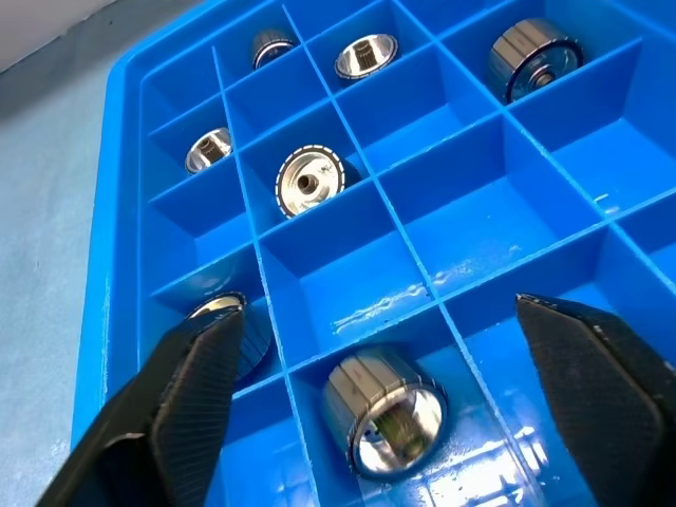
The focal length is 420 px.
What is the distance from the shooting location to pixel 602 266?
0.127 metres

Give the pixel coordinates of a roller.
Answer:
(385, 413)

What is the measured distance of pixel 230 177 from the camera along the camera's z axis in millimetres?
201

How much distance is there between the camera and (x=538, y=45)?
0.159 metres

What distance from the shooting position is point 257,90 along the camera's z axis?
0.722ft

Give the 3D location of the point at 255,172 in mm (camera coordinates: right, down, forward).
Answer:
(-39, -41, 197)

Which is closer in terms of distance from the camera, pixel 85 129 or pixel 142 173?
pixel 142 173

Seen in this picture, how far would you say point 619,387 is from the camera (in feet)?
0.221

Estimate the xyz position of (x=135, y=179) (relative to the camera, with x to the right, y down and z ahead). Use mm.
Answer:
(-97, -38, 198)

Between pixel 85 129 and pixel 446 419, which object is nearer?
pixel 446 419

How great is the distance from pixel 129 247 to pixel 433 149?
0.127 meters

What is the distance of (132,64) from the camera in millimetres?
250

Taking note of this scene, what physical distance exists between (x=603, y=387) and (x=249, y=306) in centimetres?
12.8

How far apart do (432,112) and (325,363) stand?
0.447ft

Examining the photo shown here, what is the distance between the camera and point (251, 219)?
0.166 meters

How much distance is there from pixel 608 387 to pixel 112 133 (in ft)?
0.759

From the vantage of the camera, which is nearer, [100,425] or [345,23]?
[100,425]

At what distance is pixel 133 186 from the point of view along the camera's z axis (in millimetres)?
194
